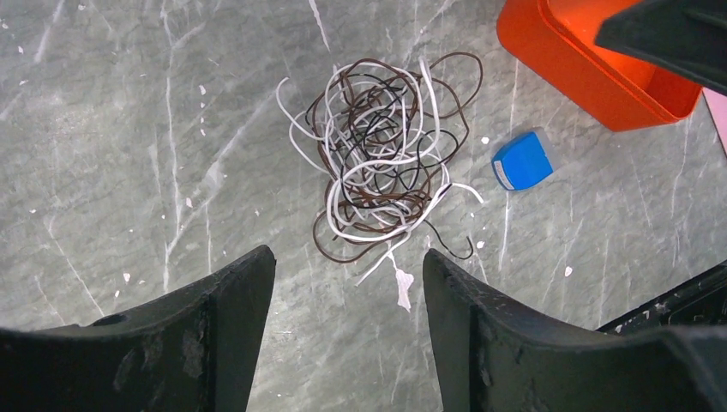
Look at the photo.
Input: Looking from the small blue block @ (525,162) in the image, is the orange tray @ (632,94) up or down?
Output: up
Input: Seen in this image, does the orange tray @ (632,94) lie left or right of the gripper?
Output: right
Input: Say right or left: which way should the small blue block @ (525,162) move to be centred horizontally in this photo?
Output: left
